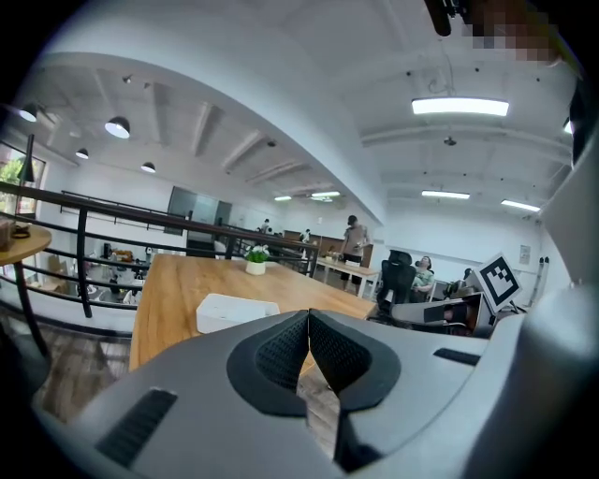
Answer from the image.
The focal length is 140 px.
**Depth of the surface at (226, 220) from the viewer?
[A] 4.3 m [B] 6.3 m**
B

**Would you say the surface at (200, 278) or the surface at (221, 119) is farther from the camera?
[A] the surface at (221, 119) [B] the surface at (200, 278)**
A

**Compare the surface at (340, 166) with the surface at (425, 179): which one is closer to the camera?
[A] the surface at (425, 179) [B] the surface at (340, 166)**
B

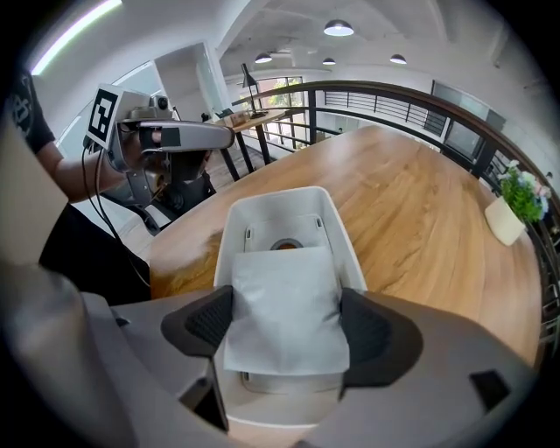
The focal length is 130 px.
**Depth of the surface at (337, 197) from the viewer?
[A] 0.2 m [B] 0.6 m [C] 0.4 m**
A

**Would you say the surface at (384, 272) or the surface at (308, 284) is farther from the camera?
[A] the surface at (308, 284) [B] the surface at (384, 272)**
B

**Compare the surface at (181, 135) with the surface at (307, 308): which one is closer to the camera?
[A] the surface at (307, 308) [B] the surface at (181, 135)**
A

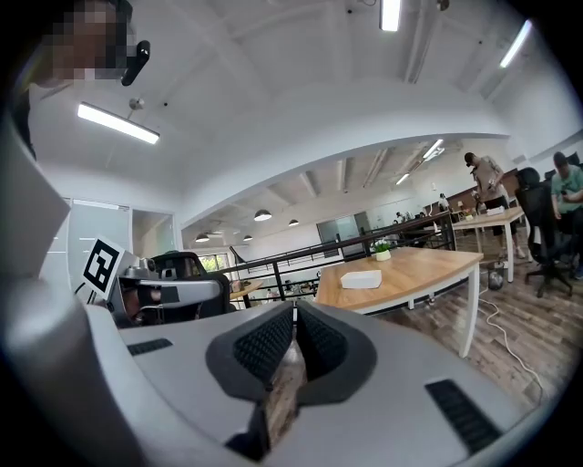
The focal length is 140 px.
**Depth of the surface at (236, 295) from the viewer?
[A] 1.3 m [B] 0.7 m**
A

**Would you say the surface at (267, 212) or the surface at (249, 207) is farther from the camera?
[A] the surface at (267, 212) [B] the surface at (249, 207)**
B

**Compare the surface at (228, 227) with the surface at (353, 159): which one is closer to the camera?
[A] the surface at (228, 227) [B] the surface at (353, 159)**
B

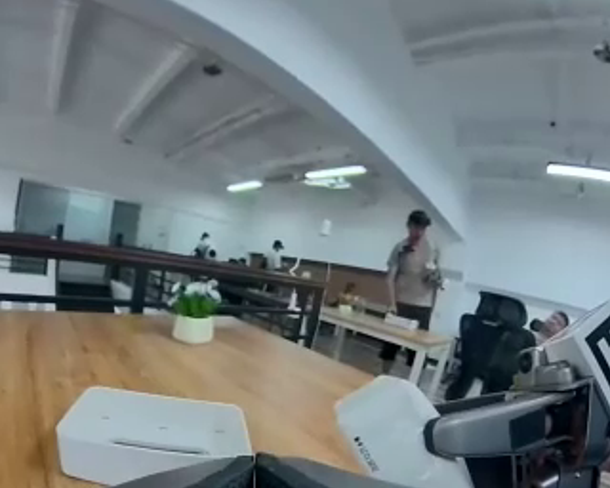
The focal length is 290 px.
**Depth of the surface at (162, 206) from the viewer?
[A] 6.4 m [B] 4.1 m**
A

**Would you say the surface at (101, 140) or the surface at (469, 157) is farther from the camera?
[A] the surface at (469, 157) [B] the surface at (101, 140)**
B

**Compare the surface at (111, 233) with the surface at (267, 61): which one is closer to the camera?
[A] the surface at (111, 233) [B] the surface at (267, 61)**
B

